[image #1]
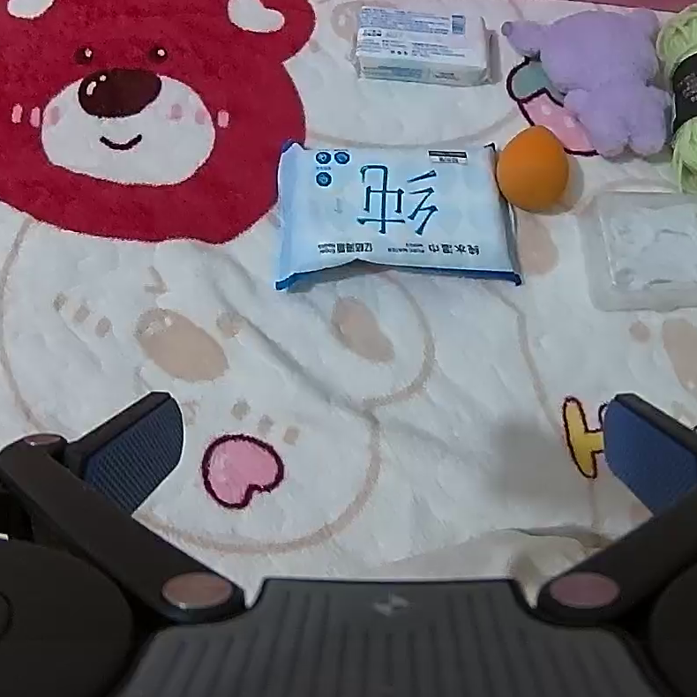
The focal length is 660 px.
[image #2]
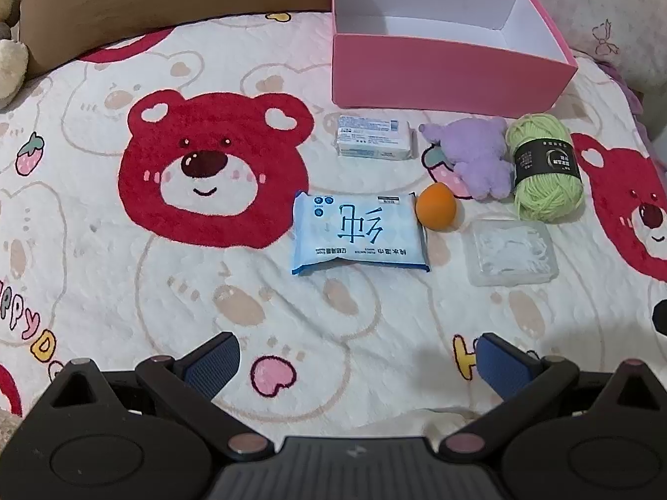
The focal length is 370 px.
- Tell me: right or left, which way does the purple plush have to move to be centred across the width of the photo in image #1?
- left
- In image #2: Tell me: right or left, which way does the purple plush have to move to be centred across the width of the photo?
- left
